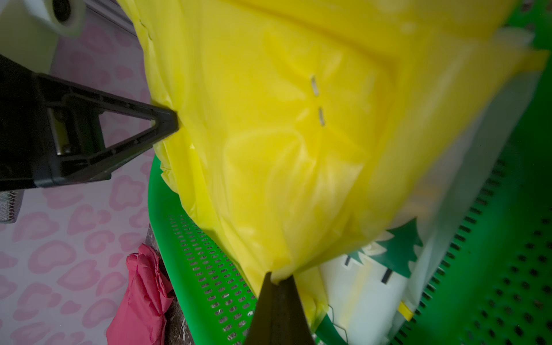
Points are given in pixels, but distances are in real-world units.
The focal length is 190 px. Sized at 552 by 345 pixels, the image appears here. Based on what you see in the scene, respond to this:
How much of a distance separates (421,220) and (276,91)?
0.105 metres

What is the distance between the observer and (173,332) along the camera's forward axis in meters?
0.364

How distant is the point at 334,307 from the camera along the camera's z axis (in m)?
0.142

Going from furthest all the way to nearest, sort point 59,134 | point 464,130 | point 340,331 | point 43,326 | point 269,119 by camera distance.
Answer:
point 43,326 → point 340,331 → point 59,134 → point 464,130 → point 269,119

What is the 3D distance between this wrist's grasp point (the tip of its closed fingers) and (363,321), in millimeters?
85

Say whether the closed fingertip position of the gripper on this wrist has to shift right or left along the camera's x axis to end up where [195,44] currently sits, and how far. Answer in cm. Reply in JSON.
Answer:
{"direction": "left", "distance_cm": 4.0}

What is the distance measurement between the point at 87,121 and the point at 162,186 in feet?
0.525

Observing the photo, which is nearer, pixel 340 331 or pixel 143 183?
pixel 340 331

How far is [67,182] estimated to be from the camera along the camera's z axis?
4.77 inches

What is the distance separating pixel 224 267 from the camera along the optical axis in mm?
209

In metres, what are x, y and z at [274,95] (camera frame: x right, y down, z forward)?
(0.000, -0.026, 0.071)

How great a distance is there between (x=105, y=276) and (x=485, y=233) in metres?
0.744

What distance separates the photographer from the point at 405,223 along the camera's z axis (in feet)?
0.369

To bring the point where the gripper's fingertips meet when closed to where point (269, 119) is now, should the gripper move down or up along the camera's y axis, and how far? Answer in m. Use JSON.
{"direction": "up", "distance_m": 0.070}

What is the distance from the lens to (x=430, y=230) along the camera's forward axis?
0.109m

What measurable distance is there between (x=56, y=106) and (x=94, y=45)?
469mm

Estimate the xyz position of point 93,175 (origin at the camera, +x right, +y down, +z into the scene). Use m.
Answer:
(-0.124, 0.002, 0.132)

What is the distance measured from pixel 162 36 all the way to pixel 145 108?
5.2 centimetres

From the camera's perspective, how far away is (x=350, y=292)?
0.134 meters

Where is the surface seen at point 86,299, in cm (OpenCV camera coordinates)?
(-48.4, 30.6, 49.8)

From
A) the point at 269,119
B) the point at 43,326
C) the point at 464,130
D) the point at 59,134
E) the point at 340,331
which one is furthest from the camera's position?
the point at 43,326

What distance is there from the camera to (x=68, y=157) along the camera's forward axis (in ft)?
0.388

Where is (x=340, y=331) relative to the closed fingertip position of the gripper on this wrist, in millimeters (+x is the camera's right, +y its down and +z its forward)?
(50, 60, 49)

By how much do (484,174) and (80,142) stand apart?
23.6 cm

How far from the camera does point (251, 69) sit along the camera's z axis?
0.250 feet

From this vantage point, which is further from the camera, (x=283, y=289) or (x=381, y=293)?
(x=381, y=293)

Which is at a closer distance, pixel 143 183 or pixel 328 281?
pixel 328 281
